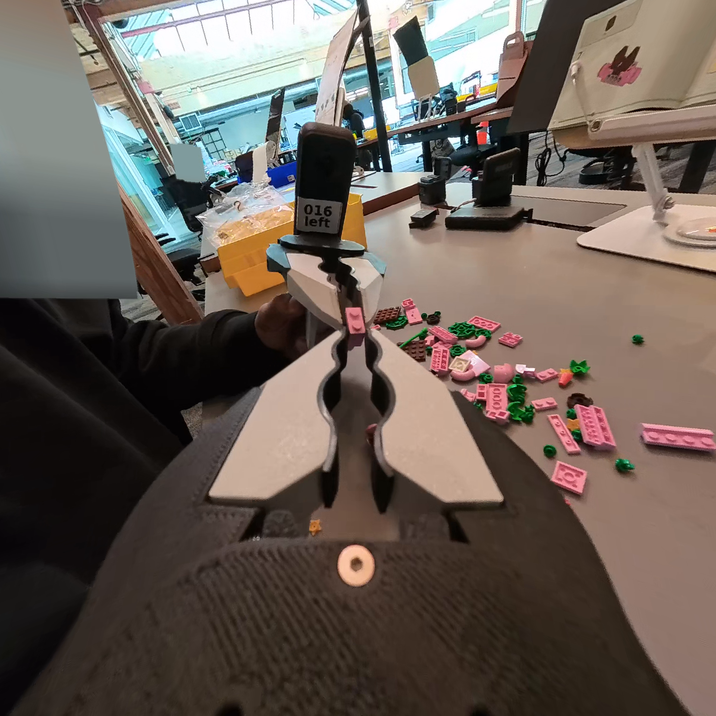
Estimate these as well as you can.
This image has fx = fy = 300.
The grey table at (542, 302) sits 340 mm from the camera.
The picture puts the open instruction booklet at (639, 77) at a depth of 291 mm.
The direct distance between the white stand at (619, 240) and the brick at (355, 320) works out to 446 mm.
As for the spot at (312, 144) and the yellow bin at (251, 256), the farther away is the yellow bin at (251, 256).
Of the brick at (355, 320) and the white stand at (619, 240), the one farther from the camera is the white stand.
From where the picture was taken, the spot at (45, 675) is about 41 mm away.
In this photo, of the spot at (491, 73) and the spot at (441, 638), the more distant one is the spot at (491, 73).
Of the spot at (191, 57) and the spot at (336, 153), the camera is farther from the spot at (191, 57).
